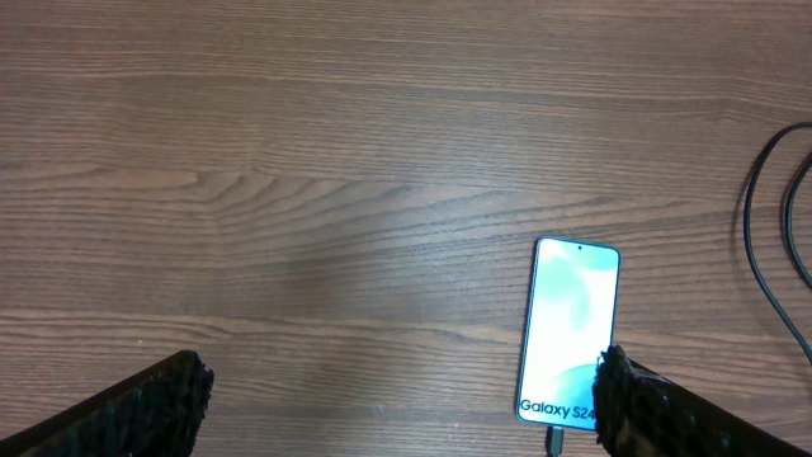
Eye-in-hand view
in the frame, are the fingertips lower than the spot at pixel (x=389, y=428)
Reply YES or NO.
NO
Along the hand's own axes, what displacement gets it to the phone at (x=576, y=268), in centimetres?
Right 14.8 centimetres, then down 11.7 centimetres, then forward 23.8 centimetres
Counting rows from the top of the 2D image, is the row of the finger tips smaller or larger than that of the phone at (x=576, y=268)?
Larger
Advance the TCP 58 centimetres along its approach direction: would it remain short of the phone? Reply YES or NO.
NO
